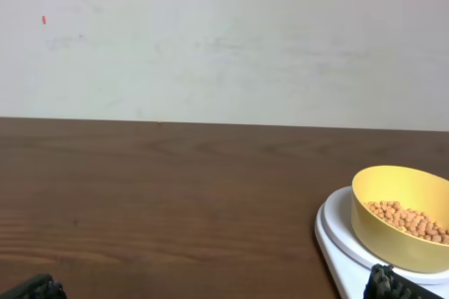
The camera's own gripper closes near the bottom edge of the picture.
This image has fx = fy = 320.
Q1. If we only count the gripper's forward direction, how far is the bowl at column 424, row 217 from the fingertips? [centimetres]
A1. 21.0

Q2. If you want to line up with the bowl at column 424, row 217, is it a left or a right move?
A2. right

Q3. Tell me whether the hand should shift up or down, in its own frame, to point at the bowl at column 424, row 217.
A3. down

